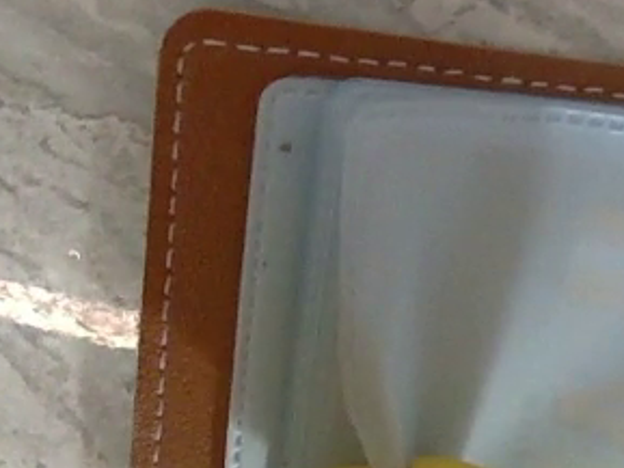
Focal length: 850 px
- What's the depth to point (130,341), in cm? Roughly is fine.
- ~10 centimetres
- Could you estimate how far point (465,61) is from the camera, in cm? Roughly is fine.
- ~9 centimetres
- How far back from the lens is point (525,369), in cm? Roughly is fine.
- ~9 centimetres
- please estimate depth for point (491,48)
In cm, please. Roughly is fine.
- ~9 centimetres
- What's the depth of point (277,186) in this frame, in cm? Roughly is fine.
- ~9 centimetres
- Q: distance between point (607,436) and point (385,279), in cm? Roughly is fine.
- ~3 centimetres
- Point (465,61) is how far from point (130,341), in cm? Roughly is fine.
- ~5 centimetres
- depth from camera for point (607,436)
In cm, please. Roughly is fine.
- ~9 centimetres
